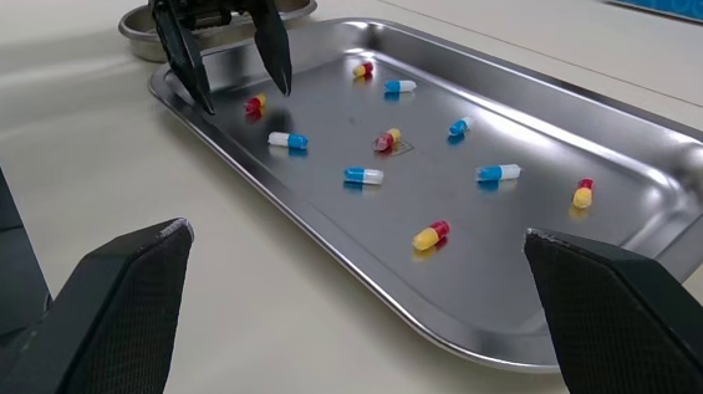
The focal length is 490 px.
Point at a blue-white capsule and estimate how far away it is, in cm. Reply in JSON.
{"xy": [503, 172], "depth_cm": 26.3}
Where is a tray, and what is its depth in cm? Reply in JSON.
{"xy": [523, 119], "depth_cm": 31.4}
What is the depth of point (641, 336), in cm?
6.6
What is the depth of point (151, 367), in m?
0.08
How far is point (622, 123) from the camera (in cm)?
27.3
